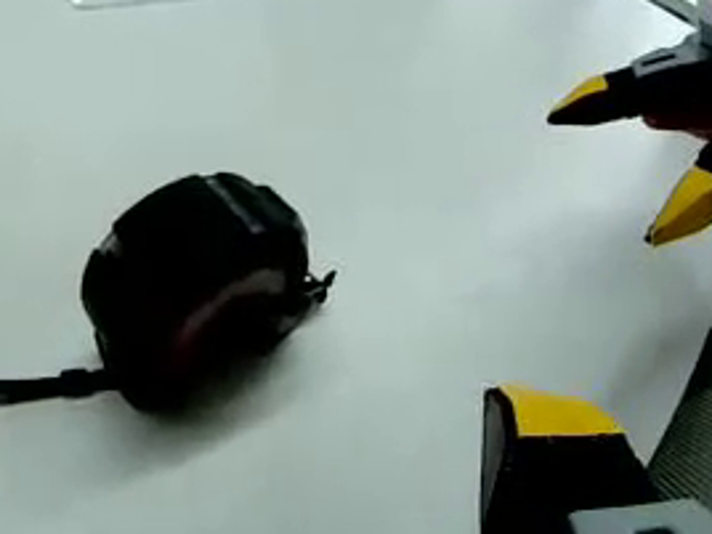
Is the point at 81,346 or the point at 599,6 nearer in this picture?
the point at 81,346

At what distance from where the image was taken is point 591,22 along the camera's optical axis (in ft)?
3.253

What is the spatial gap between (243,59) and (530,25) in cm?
57.1

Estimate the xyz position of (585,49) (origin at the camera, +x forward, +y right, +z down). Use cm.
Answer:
(81.0, 38.9, -32.1)

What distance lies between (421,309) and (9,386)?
202 millimetres

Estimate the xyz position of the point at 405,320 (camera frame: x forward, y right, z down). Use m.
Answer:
(0.292, 0.026, 0.028)

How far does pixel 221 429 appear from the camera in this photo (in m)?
0.218

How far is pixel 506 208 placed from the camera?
1.296ft

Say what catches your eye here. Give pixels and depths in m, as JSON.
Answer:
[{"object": "tape measure", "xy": [189, 285], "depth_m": 0.173}, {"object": "table", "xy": [22, 67], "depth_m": 0.350}]

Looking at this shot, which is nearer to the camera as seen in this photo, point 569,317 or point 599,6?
point 569,317

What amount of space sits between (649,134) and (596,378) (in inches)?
17.19

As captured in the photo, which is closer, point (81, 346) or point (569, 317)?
point (81, 346)

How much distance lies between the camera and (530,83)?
1.974 ft

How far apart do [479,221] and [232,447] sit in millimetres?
230

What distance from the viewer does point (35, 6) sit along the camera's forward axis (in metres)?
0.427

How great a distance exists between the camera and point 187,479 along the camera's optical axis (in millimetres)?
197

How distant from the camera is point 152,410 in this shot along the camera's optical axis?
0.696ft

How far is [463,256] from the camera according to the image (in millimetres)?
343
